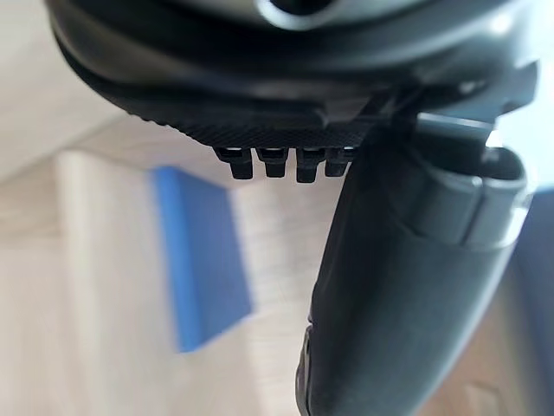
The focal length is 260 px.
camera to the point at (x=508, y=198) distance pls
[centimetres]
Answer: The depth is 4.5 cm.
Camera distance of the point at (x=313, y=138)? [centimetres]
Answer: It's 6.6 cm away.
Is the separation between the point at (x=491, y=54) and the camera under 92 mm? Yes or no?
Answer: Yes.
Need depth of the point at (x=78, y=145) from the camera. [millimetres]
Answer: Roughly 297 mm.
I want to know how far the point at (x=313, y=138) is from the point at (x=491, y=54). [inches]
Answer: Roughly 1.4 in in a straight line.
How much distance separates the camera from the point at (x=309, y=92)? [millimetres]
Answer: About 47 mm from the camera.
